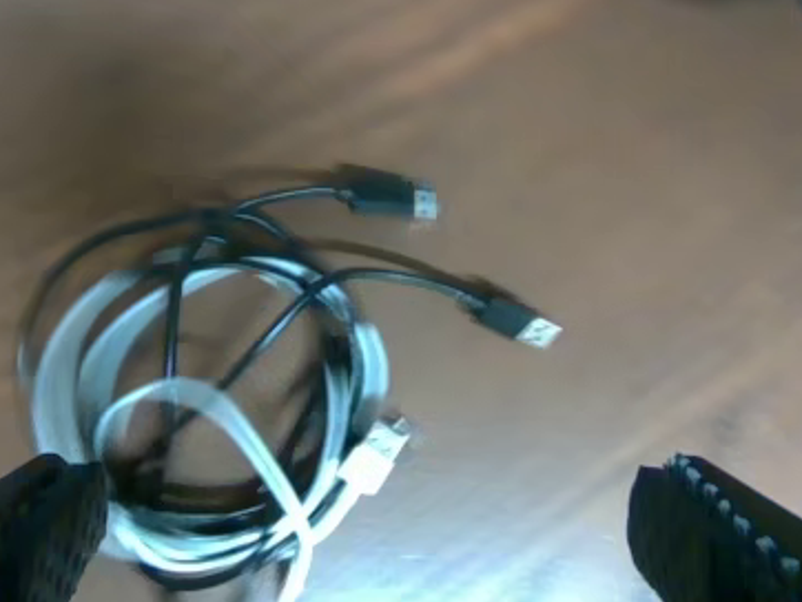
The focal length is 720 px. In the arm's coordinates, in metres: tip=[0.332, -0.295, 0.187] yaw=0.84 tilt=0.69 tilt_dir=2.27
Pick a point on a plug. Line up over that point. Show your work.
Plug: at (382, 191)
Going straight down, the gripper lands at: (308, 440)
Gap right in the image ≈ 0.028 m
Gap up in the image ≈ 0.104 m
Image right, in the arm's axes = (cos(yaw), sin(yaw)) = (cos(0.84), sin(0.84)) = (0.667, 0.745)
Image up, in the arm's axes = (-sin(yaw), cos(yaw)) = (-0.745, 0.667)
Move = gap right × image right + gap up × image up = 0.028 × (0.667, 0.745) + 0.104 × (-0.745, 0.667) = (-0.059, 0.090) m
New position = tip + move = (0.332, -0.295) + (-0.059, 0.090) = (0.273, -0.205) m
Length of the move = √((-0.059)² + 0.090²) = 0.108 m
Lined up before moving (within 0.02 m)? 0.108 ≥ 0.02, so no
